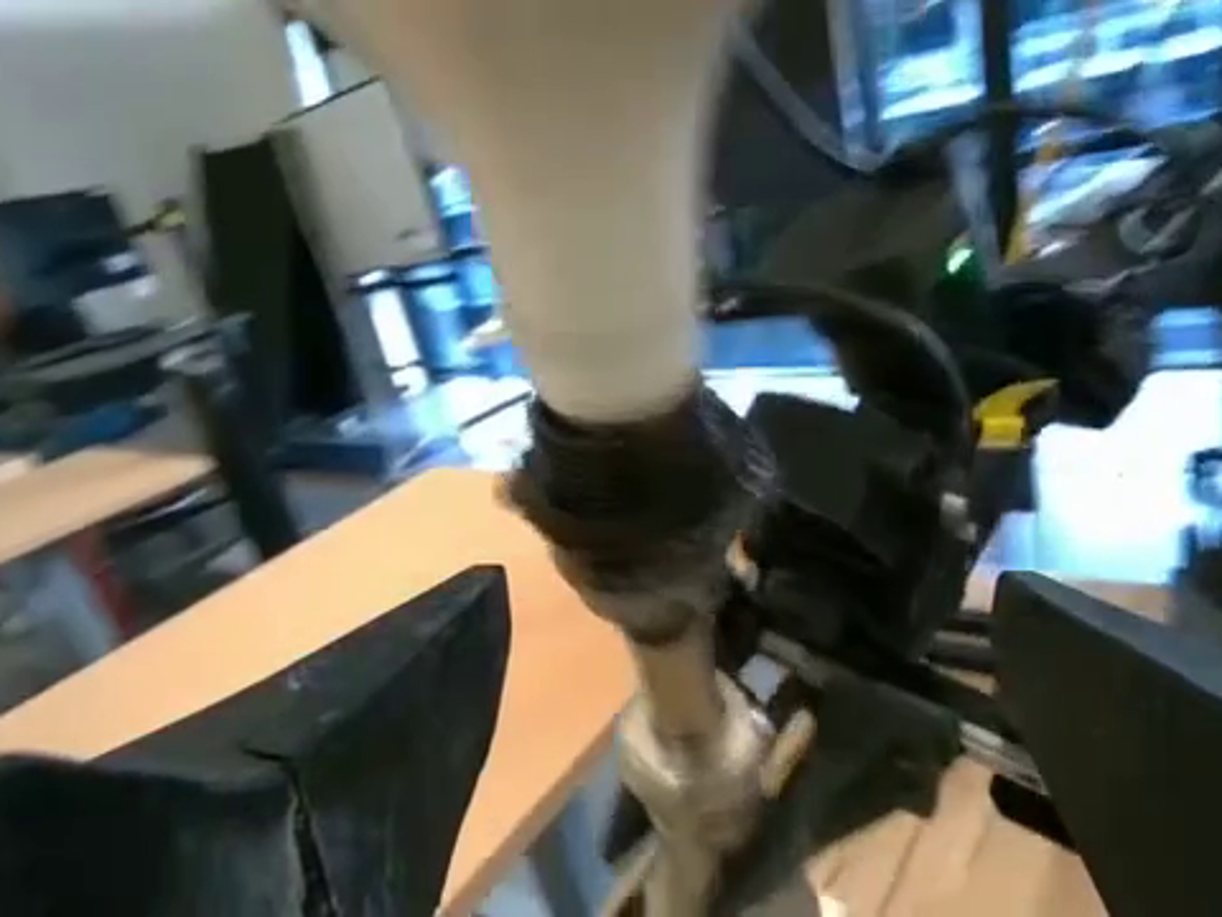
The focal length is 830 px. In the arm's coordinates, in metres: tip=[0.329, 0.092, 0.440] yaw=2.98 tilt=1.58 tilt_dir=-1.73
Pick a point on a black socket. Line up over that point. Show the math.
Black socket: at (630, 485)
Spot straight below the gripper: below the image
Gap right in the image ≈ -0.015 m
Gap up in the image ≈ 0.041 m
Image right, in the arm's axes = (cos(yaw), sin(yaw)) = (cos(2.98), sin(2.98)) = (-0.987, 0.161)
Image up, in the arm's axes = (-sin(yaw), cos(yaw)) = (-0.161, -0.987)
Move = gap right × image right + gap up × image up = -0.015 × (-0.987, 0.161) + 0.041 × (-0.161, -0.987) = (0.008, -0.043) m
Goal = tip + move = (0.329, 0.092) + (0.008, -0.043) = (0.337, 0.049) m
Length of the move = √(0.008² + (-0.043)²) = 0.044 m
Lined up to begin with (within 0.02 m)? 0.044 ≥ 0.02, so no
